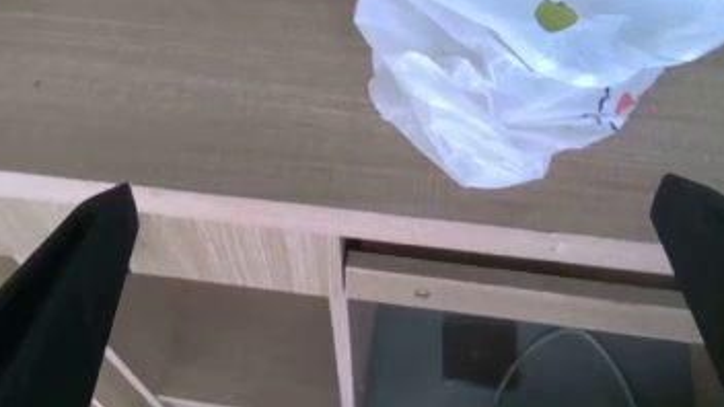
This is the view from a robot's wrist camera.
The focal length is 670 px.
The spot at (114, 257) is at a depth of 4.5 in.
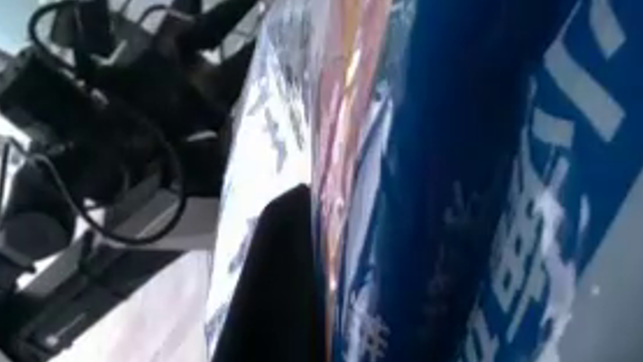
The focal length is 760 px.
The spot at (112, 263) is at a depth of 24.7 in.
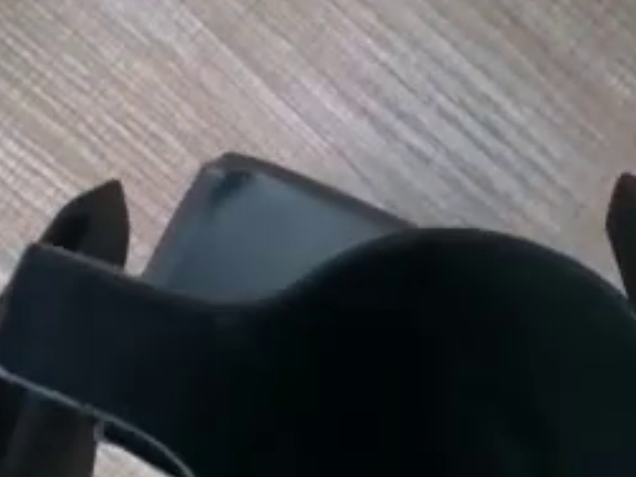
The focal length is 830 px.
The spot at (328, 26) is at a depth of 6.7 in.
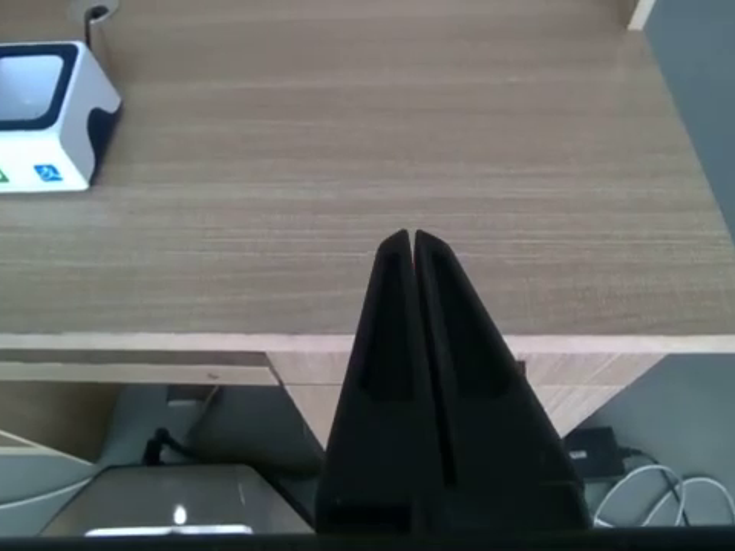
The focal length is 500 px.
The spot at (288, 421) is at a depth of 39.0 in.
